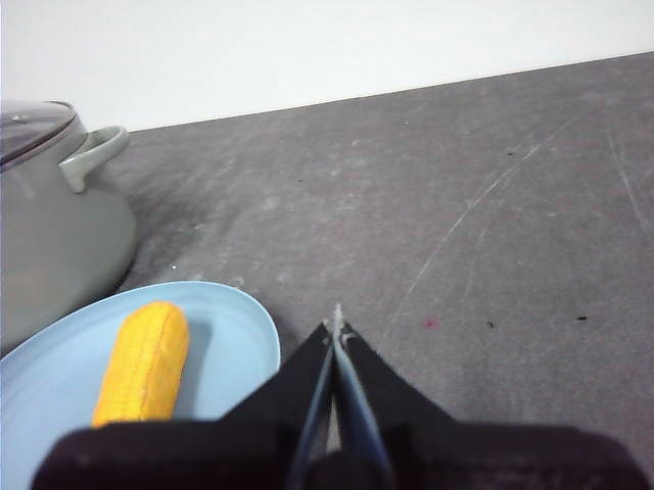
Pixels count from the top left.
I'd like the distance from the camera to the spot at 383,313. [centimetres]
It's roughly 31.6 centimetres from the lens.
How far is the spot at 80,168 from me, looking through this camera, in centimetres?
Maybe 33.3 centimetres.
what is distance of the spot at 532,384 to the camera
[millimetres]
About 249 millimetres.
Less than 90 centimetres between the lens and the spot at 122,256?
yes
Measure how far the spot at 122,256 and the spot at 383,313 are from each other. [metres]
0.223 metres
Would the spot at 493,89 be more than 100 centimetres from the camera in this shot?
no
